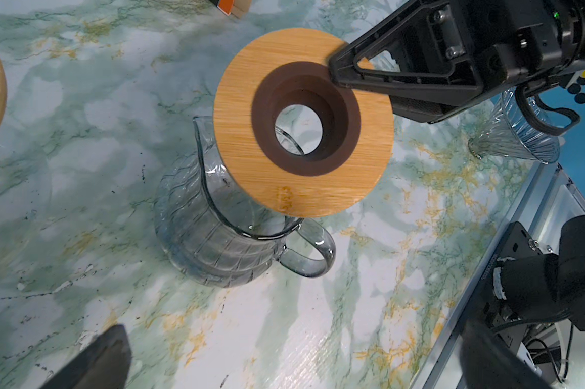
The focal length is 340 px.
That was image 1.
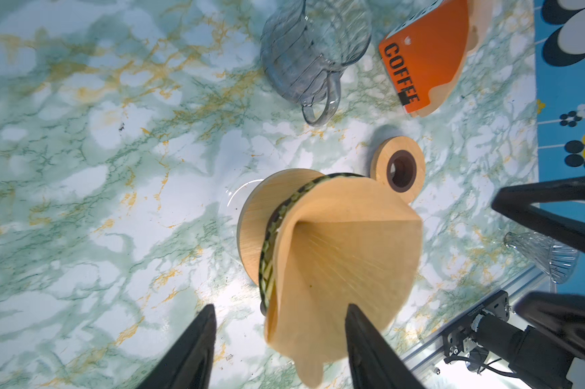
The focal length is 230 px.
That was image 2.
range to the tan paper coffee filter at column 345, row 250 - 16.3 centimeters
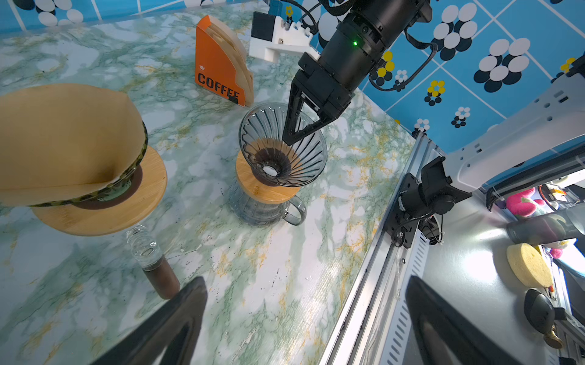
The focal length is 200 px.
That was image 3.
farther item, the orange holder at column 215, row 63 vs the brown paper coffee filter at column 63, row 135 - The orange holder
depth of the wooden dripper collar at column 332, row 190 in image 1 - 18.4 centimeters
